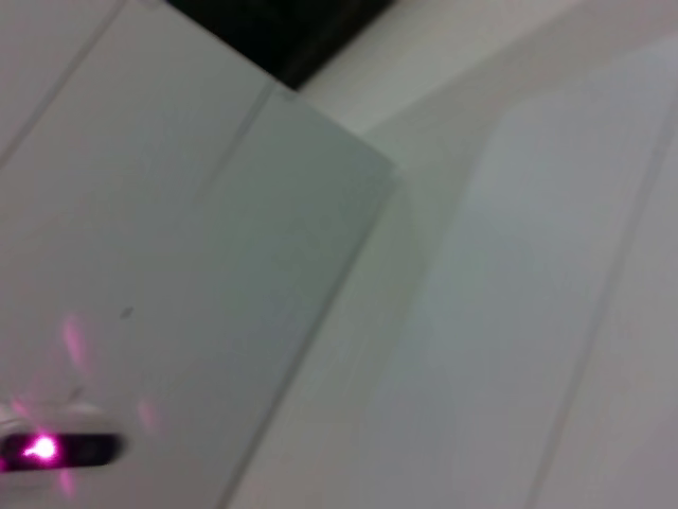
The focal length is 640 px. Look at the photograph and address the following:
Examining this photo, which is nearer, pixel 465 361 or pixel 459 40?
pixel 465 361

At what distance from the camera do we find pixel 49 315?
1.18m

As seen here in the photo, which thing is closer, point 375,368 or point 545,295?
point 545,295

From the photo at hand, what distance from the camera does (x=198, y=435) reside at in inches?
49.22

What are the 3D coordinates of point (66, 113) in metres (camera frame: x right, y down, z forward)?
(-0.529, -0.270, 1.224)

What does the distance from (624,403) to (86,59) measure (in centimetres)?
111.7

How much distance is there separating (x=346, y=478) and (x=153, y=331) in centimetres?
51.2

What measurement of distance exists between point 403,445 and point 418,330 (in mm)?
183

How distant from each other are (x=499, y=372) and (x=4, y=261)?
89.8 cm

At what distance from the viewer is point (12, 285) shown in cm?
116.7

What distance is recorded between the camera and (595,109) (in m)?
0.89

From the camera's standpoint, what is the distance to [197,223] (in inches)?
50.57

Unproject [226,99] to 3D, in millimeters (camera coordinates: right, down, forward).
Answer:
(-248, -326, 1331)

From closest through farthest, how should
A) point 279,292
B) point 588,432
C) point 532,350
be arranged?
point 588,432 < point 532,350 < point 279,292

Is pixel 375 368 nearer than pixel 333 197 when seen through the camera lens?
Yes

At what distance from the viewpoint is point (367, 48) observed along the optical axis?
217.3cm

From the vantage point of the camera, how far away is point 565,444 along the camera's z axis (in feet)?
2.14

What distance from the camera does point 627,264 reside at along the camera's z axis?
704mm

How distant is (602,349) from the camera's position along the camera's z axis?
67.3cm

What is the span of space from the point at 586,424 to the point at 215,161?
0.91 m

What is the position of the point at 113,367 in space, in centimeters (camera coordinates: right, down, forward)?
(-43.5, 20.7, 121.0)

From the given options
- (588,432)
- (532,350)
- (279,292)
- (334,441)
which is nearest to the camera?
(588,432)

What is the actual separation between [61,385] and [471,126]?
890 mm
